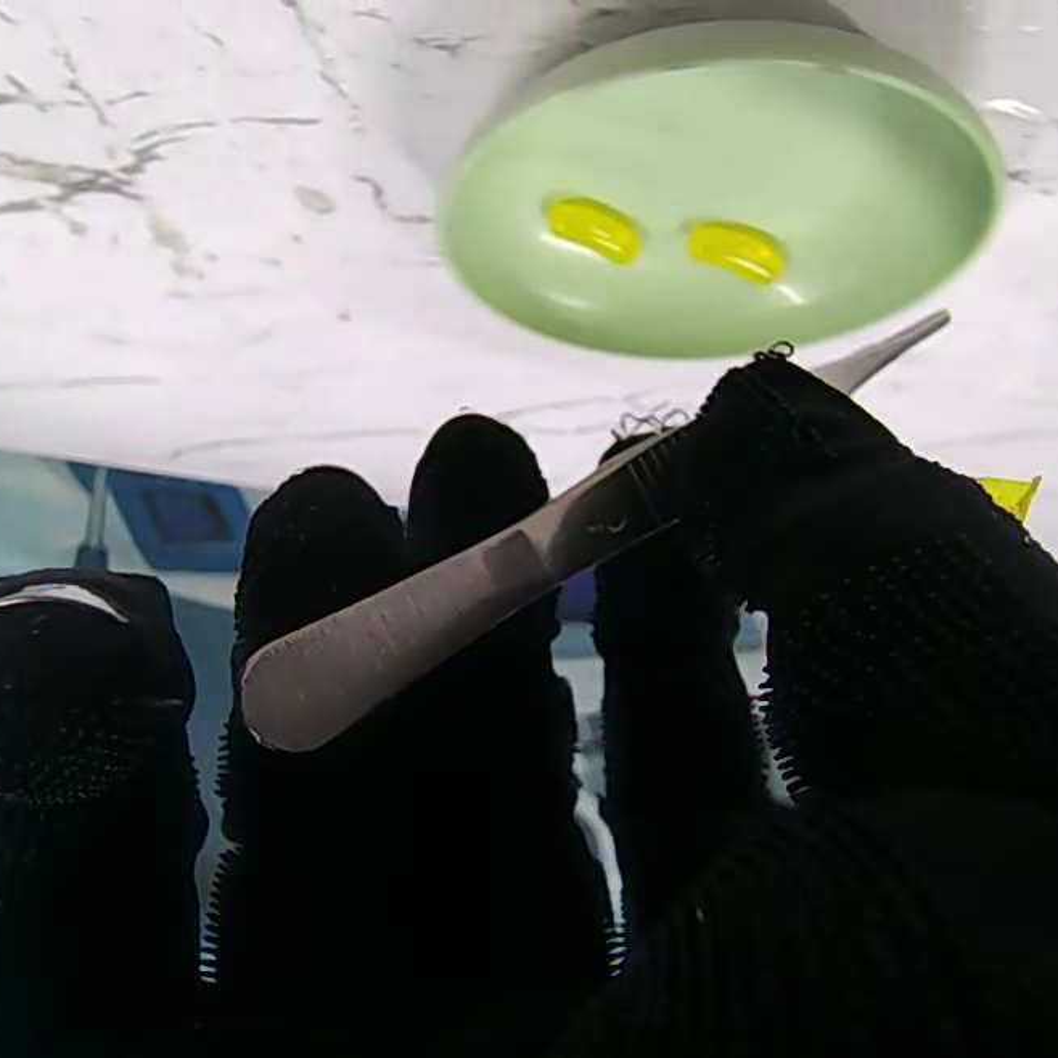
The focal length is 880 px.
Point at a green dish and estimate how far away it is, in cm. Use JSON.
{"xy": [729, 190], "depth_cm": 17.4}
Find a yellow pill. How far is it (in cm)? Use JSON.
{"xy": [586, 222], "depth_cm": 18.2}
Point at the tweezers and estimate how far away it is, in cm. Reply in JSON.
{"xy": [328, 672], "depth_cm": 9.8}
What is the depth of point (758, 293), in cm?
20.0
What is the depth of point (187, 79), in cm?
15.7
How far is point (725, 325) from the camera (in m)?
0.207
